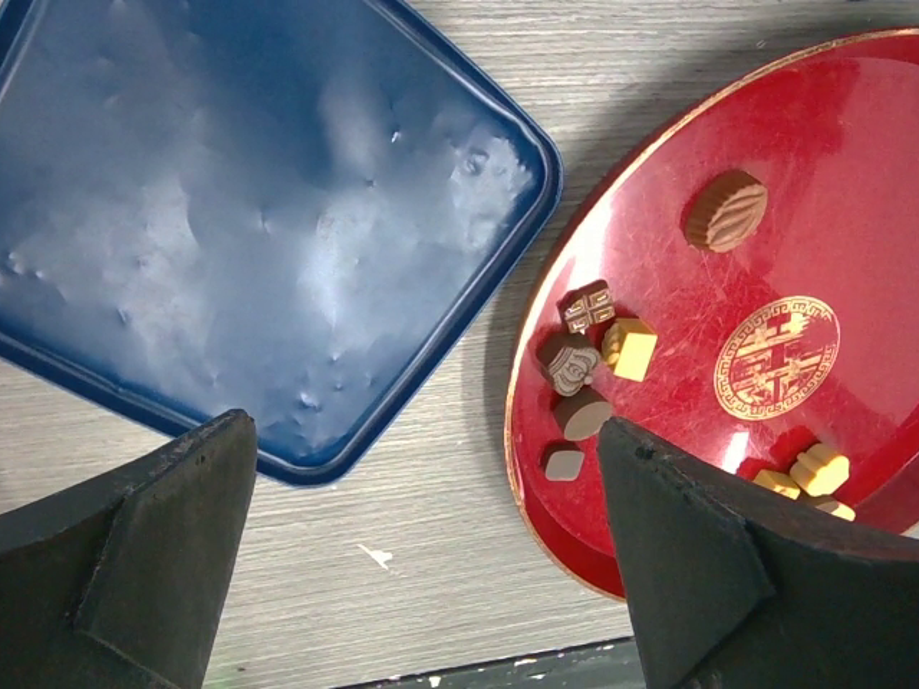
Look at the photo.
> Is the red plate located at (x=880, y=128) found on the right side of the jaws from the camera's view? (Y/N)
Y
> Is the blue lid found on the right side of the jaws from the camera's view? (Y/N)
N
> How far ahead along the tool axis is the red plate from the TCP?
16.4 centimeters
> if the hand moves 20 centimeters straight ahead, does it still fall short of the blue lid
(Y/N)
N
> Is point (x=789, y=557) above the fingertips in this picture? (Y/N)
N
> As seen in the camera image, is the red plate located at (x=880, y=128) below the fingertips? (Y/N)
N
